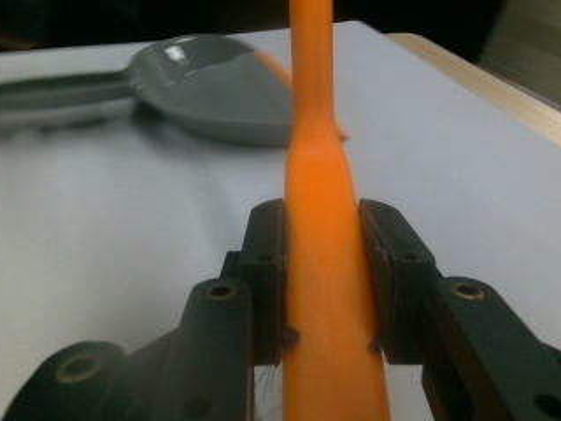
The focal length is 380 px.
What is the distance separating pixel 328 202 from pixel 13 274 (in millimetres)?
188

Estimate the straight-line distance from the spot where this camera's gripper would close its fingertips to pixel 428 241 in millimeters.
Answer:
139

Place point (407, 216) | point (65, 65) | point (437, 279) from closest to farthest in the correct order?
point (437, 279) < point (407, 216) < point (65, 65)

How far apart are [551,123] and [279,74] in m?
0.28

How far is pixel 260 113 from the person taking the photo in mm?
323

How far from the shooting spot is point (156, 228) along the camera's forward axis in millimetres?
227

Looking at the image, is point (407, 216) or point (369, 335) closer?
point (369, 335)

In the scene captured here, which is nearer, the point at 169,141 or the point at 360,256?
the point at 360,256

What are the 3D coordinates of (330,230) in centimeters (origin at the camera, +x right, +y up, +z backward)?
(1.2, -0.5, -9.1)

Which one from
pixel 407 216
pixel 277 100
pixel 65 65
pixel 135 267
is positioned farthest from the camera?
pixel 65 65

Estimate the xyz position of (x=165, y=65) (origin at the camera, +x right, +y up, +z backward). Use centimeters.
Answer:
(-10.3, 13.0, -34.4)

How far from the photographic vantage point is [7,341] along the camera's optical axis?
17.3 cm

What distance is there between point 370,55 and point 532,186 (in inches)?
9.66

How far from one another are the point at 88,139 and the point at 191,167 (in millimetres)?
88

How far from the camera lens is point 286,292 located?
0.272ft

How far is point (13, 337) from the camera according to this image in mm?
175

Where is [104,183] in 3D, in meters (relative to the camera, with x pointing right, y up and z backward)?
(-0.117, 0.018, -0.255)

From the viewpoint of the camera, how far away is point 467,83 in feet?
1.42

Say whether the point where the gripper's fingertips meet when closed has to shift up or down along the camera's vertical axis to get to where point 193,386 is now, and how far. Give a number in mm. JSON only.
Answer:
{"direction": "down", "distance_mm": 17}

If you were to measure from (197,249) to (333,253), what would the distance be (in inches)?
5.55

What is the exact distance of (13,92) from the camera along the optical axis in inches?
10.27

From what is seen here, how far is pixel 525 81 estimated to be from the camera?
1.34 m

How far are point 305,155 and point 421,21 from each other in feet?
3.72

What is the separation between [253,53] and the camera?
1.312ft

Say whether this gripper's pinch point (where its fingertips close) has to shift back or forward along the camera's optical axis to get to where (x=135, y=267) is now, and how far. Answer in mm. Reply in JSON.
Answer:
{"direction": "forward", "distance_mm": 93}

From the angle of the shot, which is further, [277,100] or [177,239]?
[277,100]

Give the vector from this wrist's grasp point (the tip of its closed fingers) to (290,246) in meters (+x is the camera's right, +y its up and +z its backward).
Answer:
(-0.009, -0.002, 0.021)
